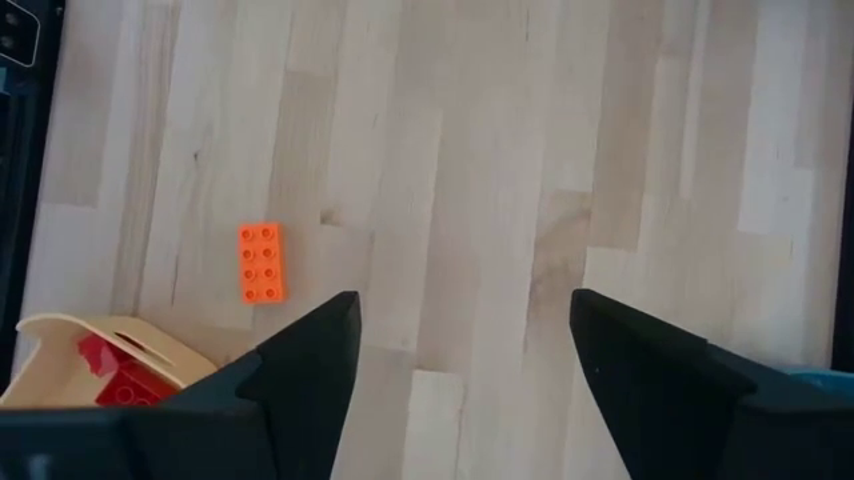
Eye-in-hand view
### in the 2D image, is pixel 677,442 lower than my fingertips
yes

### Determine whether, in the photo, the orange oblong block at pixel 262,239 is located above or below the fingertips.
above

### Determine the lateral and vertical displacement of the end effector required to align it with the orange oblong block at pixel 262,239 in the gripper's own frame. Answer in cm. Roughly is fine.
left by 14 / down by 7

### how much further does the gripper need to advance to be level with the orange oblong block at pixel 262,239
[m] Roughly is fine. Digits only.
0.23

